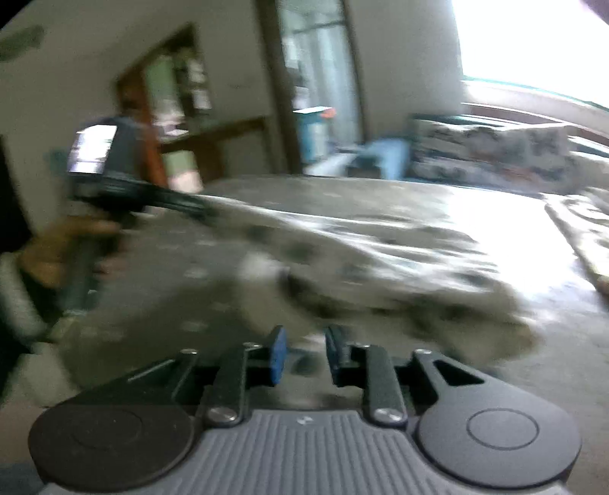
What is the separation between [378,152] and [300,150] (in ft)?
4.465

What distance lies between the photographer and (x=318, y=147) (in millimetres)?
3378

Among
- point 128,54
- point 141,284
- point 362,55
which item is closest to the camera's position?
point 141,284

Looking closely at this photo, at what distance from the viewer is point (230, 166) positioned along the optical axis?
286.0 cm

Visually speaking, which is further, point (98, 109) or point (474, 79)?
point (98, 109)

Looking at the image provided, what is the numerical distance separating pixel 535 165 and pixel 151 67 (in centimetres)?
452.5

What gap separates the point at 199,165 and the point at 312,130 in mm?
1395

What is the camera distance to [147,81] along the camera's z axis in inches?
120.03

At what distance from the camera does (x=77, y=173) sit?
0.180m

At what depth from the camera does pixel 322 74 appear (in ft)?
11.887

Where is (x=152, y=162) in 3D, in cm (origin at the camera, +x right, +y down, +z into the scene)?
(-235.0, -157.4, 372.6)

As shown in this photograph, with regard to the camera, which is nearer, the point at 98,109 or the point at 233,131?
the point at 233,131

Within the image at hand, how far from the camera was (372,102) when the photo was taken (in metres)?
1.838

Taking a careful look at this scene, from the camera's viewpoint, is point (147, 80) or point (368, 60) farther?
point (147, 80)

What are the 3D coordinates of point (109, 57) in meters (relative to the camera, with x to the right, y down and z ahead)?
(-3.011, -3.193, 2.679)

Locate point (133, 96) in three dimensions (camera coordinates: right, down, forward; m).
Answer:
(-2.620, -2.550, 3.179)

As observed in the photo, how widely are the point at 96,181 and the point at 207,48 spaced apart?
3016 mm

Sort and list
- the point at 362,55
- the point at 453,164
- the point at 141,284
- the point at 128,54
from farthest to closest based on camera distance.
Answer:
the point at 128,54 → the point at 362,55 → the point at 453,164 → the point at 141,284

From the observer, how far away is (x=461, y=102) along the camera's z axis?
150.4 cm

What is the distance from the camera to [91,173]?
0.184 metres

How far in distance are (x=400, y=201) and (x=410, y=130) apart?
1500 mm

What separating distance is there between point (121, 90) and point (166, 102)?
0.843m

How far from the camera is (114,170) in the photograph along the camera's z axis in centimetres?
19.6
